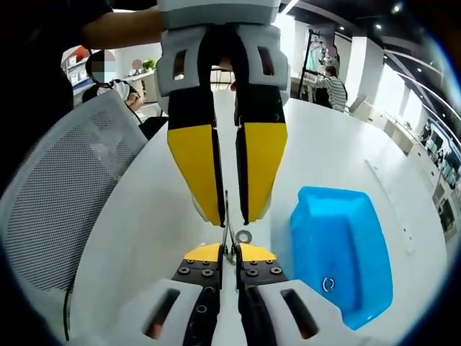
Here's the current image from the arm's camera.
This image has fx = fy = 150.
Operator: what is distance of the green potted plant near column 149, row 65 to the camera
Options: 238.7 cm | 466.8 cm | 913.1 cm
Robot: 238.7 cm
